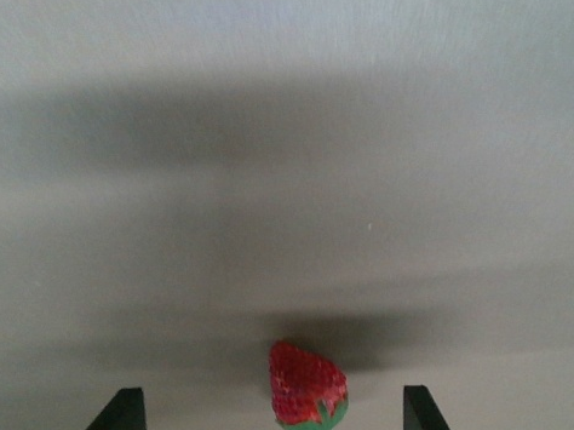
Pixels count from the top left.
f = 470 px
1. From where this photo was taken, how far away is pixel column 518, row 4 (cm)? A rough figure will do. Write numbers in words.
Fourteen centimetres.
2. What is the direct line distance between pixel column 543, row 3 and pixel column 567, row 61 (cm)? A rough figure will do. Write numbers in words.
Two centimetres.
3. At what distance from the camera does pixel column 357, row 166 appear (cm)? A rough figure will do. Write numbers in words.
Sixteen centimetres.
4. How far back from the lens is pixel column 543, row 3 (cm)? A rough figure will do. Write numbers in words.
Fourteen centimetres.
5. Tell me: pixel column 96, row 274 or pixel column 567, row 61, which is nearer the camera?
Pixel column 567, row 61.
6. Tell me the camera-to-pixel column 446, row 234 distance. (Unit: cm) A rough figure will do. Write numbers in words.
Seventeen centimetres.
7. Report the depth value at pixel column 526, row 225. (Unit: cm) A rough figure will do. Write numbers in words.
Seventeen centimetres.
